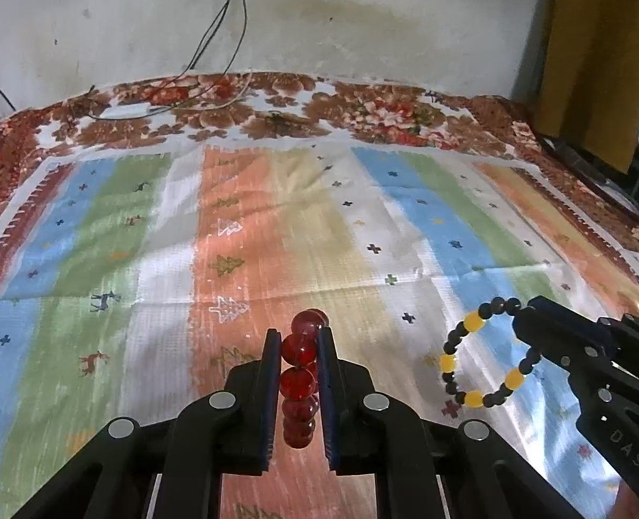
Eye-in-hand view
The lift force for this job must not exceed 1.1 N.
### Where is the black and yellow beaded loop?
It is hanging from the jaws of the other gripper on the right, above the striped cloth.

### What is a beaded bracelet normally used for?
It is worn around the wrist as jewellery.

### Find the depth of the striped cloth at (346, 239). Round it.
Roughly 44 centimetres.

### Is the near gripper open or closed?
It is closed around the red beads.

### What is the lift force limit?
The lift force limit is 1.1 N.

